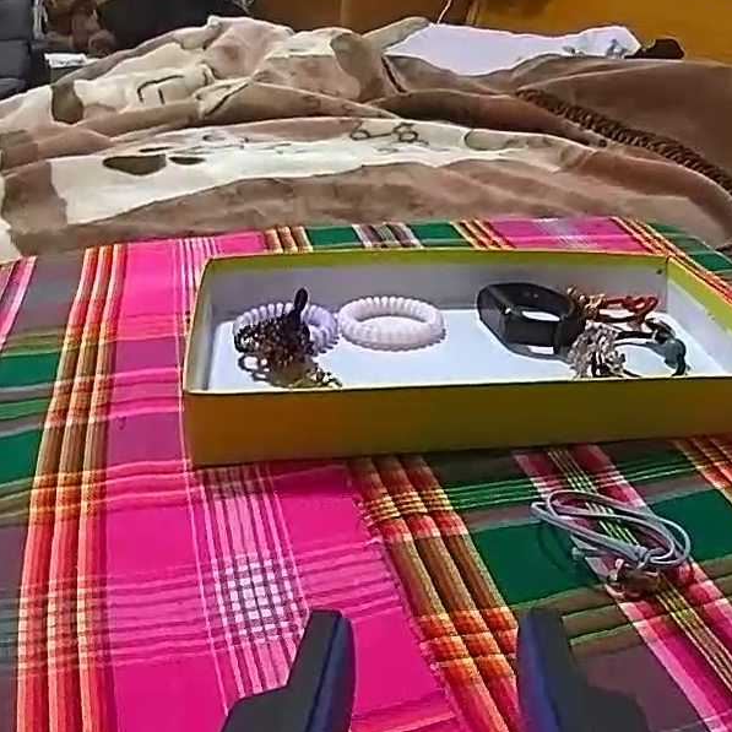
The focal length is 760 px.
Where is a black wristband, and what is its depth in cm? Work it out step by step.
Pixel: (527, 316)
Edges: (480, 314), (585, 320)
Size in pixels = sqrt((585 - 480)**2 + (320 - 314)**2) = 105 px
True size ~ 5.6 cm
Depth = focal length * true size / size in pixels = 760 * 5.6 / 105 = 40.5 cm
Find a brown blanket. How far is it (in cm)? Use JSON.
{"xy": [228, 123], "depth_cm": 108.8}
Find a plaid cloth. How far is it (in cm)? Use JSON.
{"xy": [4, 598], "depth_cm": 21.8}
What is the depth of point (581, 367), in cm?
36.9
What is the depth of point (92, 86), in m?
1.152
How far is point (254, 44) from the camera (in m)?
1.343
